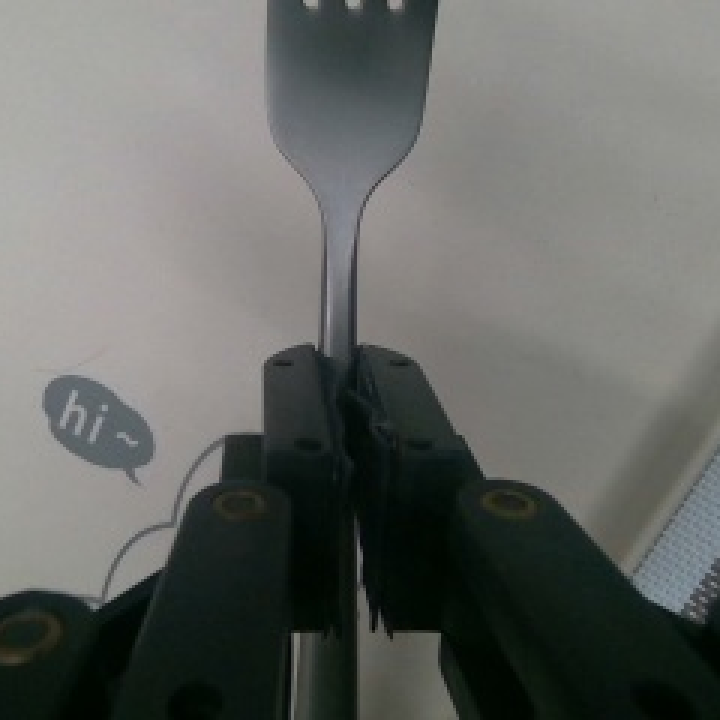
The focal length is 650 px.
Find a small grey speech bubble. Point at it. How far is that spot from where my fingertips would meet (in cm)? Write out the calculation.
Where the fingertips would meet: at (332, 397), depth ≈ 11.2 cm
Small grey speech bubble: at (97, 424), depth ≈ 16.2 cm
Ahead = object depth − fingertip depth = 16.2 − 11.2 = 5.0 cm
Right of the fingertips ≈ -5.4 cm
Down from the fingertips ≈ 1.0 cm
Straight-line distance = √(ahead² + right² + down²) = √(5.0² + (-5.4)² + 1.0²) = 7.4 cm
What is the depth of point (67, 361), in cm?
16.4
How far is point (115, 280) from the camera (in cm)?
16.2
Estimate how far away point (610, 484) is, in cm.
13.8
